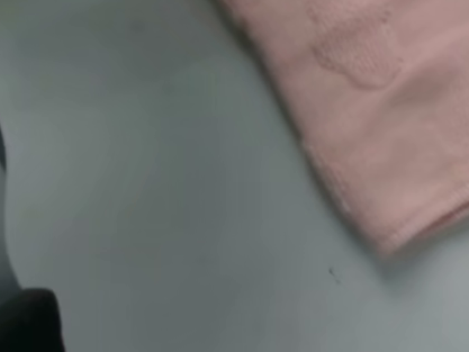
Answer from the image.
<question>How far must the jaws travel forward to reach the level of the pink towel at pixel column 417, row 6 (centimetres)?</question>
<answer>14.6 centimeters</answer>
<question>For alignment with the pink towel at pixel column 417, row 6, is a left correction of the hand required?</question>
<answer>No</answer>
